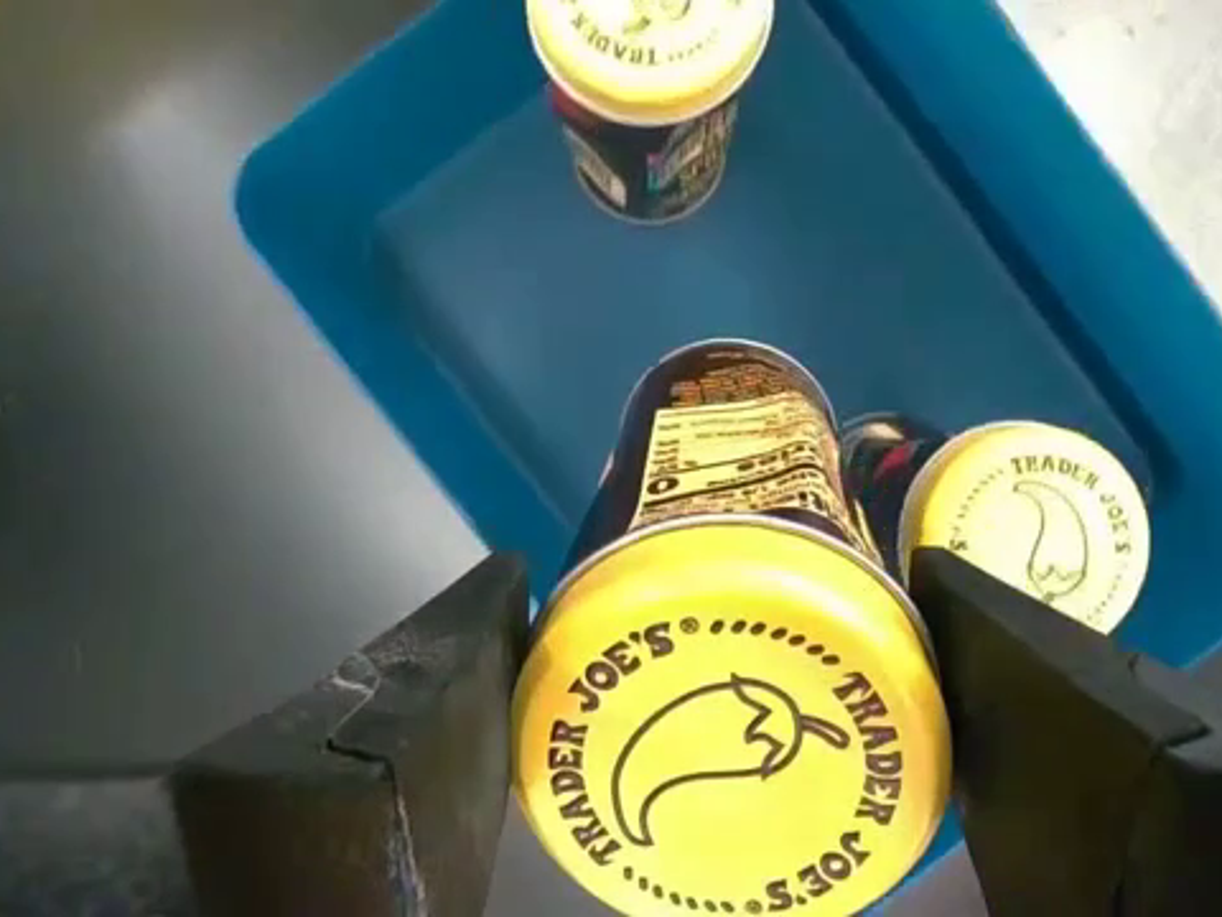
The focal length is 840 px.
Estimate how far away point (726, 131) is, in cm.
21.4
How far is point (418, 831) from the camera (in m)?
0.07
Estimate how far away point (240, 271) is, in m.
0.27
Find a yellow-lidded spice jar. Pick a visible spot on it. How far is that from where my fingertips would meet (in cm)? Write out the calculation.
Where the fingertips would meet: pixel (737, 598), depth ≈ 10.9 cm
Yellow-lidded spice jar: pixel (731, 714), depth ≈ 8.5 cm
Forward = object depth - fingertip depth = 8.5 - 10.9 = -2.4 cm
Right of the fingertips ≈ -0.3 cm
Down from the fingertips ≈ 0.8 cm
Distance = sqrt(forward^2 + right^2 + down^2) = sqrt((-2.4)^2 + (-0.3)^2 + 0.8^2) = 2.5 cm
